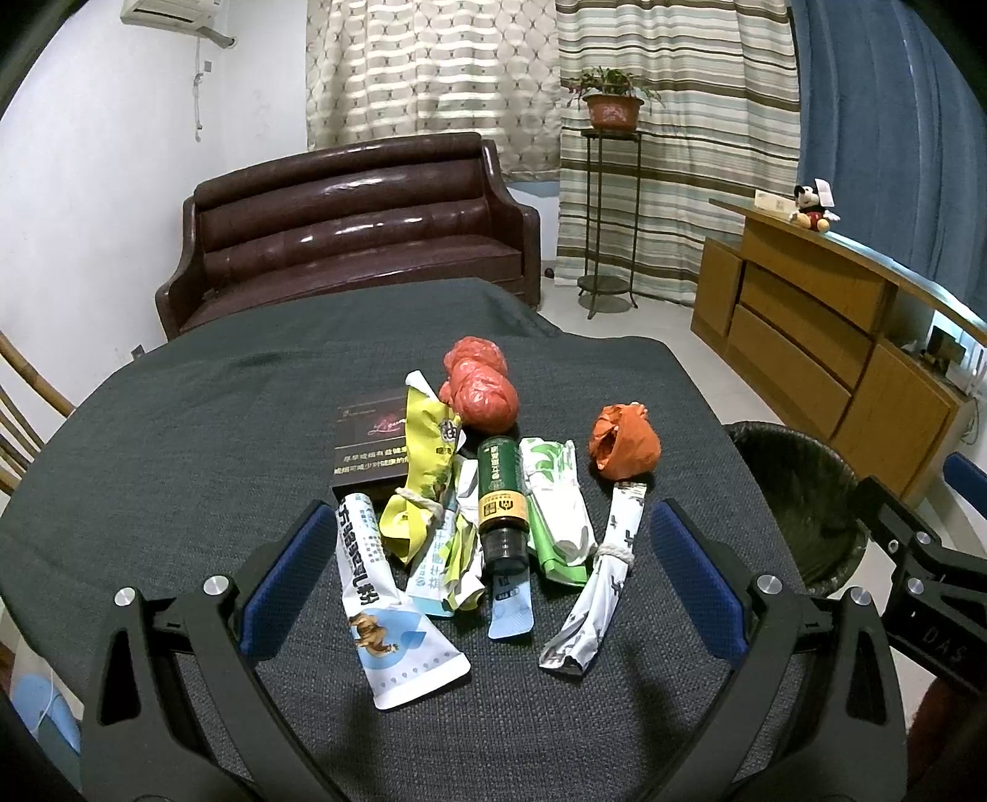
Which of the potted plant at (611, 93) or the green can at (501, 500) would a ball rolled straight from the camera at constant speed take longer to hit, if aimed at each in turn?
=> the potted plant
With depth measured from the camera, does `depth(the green can at (501, 500)) < depth(the potted plant at (611, 93))` hold?
=> yes
Plotting raw top-origin pixel (x, y) centers on a standard y-up chart, which point sits nearer the chart's bottom, the potted plant at (611, 93) or the green can at (501, 500)?
=> the potted plant
Reading the photo as a north-up map, which of the potted plant at (611, 93) or the green can at (501, 500) would you reach first when walking in from its northern edge?
=> the potted plant
